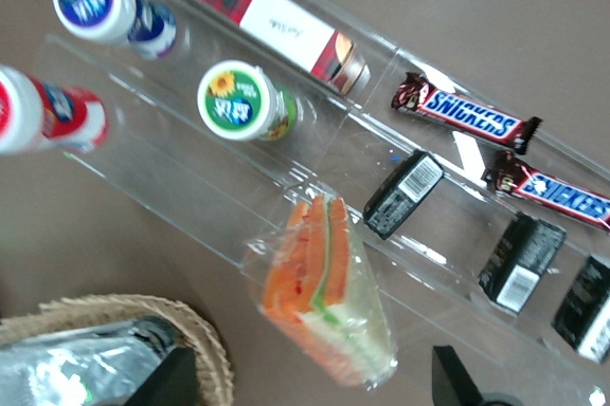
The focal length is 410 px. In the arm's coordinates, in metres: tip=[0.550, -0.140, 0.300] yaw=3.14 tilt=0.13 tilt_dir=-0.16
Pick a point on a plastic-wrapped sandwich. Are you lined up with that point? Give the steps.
Plastic-wrapped sandwich: pixel (321, 292)
Where the gripper would land: (338, 304)
Offset right in the picture: about -0.009 m
Offset up in the picture: about 0.005 m
Picture right, in the arm's axes = (cos(yaw), sin(yaw)) = (cos(3.14), sin(3.14)) = (-1.000, 0.002)
Picture up, in the arm's axes = (-sin(yaw), cos(yaw)) = (-0.002, -1.000)
Move = offset right * picture right + offset up * picture up = -0.009 * (-1.000, 0.002) + 0.005 * (-0.002, -1.000) = (0.009, -0.005) m
New position = tip + move = (0.550, -0.140) + (0.009, -0.005) = (0.559, -0.145) m
Length of the move = sqrt(0.009^2 + (-0.005)^2) = 0.010 m
Lined up (within 0.02 m)? 0.010 < 0.02, so yes
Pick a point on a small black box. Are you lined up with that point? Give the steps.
Small black box: pixel (527, 246)
Where the gripper would land: (338, 304)
Offset right in the picture: about 0.127 m
Offset up in the picture: about 0.006 m
Picture right, in the arm's axes = (cos(yaw), sin(yaw)) = (cos(3.14), sin(3.14)) = (-1.000, 0.002)
Picture up, in the arm's axes = (-sin(yaw), cos(yaw)) = (-0.002, -1.000)
Move = offset right * picture right + offset up * picture up = 0.127 * (-1.000, 0.002) + 0.006 * (-0.002, -1.000) = (-0.127, -0.006) m
New position = tip + move = (0.550, -0.140) + (-0.127, -0.006) = (0.423, -0.146) m
Length of the move = sqrt((-0.127)^2 + (-0.006)^2) = 0.127 m
Lined up (within 0.02 m)? 0.127 >= 0.02, so no
